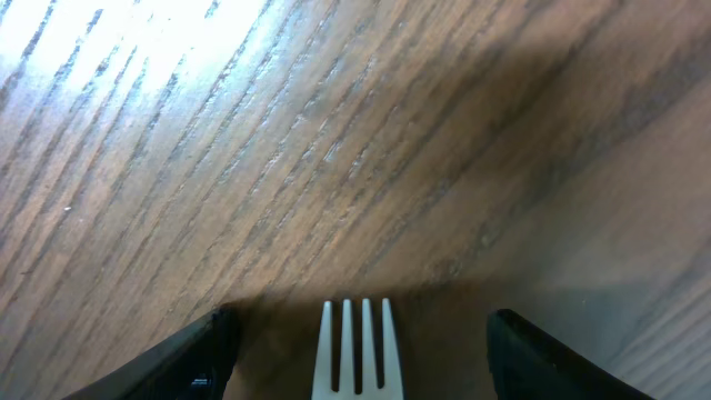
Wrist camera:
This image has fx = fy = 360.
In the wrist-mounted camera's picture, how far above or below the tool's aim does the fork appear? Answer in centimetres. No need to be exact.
Down by 1 cm
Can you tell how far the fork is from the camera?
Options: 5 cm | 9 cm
9 cm
